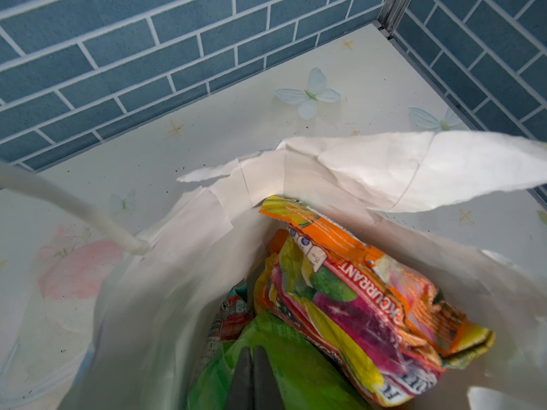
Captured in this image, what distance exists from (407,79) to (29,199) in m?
0.684

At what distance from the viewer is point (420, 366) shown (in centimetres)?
9.5

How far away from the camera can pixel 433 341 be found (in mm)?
99

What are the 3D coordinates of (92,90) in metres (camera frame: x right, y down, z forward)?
(-0.266, -0.157, 0.323)

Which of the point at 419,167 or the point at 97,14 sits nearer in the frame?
the point at 419,167

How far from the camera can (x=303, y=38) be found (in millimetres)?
471

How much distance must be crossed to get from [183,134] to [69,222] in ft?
0.710

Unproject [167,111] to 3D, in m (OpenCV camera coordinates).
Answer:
(-0.198, -0.161, 0.419)

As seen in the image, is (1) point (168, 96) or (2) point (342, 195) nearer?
(2) point (342, 195)

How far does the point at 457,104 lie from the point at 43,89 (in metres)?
0.709

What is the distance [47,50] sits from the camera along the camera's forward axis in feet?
0.856

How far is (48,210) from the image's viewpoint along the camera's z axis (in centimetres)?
32.3

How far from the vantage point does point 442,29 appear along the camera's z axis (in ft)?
1.579

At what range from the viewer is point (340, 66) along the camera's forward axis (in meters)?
0.476

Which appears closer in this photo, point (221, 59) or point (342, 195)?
point (342, 195)

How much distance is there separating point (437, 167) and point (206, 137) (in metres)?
0.358

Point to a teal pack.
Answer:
(234, 312)

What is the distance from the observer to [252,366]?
0.253 feet

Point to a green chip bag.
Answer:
[301,361]
